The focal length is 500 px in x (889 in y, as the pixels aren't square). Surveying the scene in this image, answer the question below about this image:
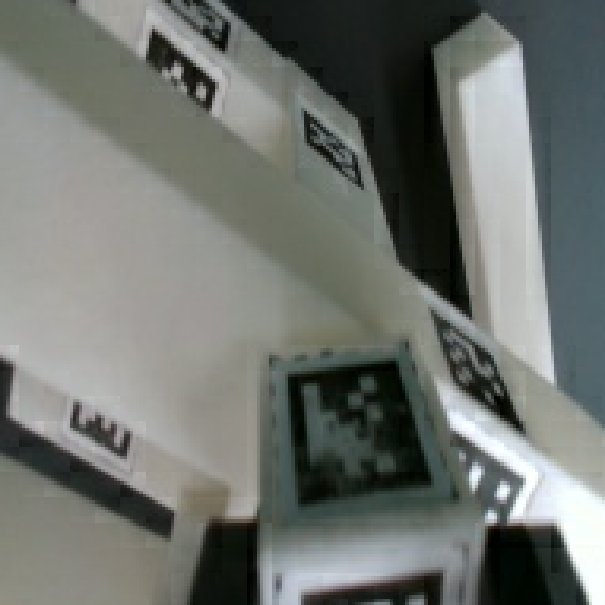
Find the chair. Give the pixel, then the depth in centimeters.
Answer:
(191, 242), 9.1 centimeters

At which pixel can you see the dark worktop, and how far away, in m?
(587,68), 0.187 m

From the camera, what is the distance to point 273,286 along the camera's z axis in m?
0.095

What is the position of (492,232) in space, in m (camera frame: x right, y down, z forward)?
(0.066, -0.014, 0.170)

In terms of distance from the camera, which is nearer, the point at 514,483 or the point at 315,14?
the point at 514,483

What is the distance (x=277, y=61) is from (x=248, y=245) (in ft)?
0.298

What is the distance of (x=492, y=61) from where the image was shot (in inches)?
6.06

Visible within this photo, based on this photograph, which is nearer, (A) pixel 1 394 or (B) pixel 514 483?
(B) pixel 514 483

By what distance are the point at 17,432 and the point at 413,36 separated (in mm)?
184

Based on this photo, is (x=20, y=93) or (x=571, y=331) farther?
(x=571, y=331)

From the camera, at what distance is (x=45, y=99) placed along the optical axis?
84 mm

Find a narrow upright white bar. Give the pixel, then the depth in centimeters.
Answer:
(502, 194), 16.6 centimeters

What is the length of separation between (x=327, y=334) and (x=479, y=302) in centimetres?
11.5

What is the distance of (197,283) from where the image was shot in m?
0.093

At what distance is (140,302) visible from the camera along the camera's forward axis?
0.094 meters

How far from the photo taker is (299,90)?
0.562ft

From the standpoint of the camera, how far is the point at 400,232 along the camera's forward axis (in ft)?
0.663

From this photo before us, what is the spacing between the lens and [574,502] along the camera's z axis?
0.106m

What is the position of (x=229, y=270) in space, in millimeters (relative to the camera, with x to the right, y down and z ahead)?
(-13, -3, 93)
